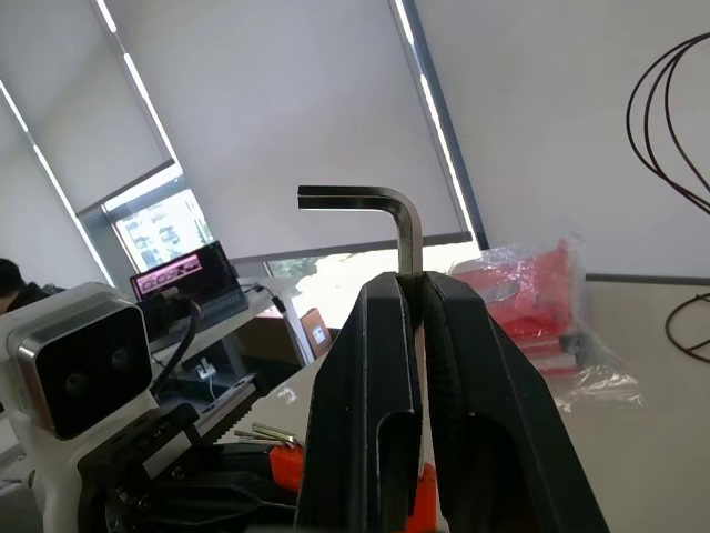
- real distance the point at column 47, row 413 to the point at column 170, row 278 (centimeters): 139.1
- real distance the point at column 109, row 424 to the point at column 430, row 274 (centimeters): 13.8
- real distance the point at column 437, row 298 to the point at column 430, row 49 (centimeters): 93.7
- viewer distance to the point at column 105, row 485 (centimeters): 14.4
- the point at column 47, row 413 depth estimate (centimeters): 14.0
- depth of the point at column 430, row 274 (centimeters): 9.5
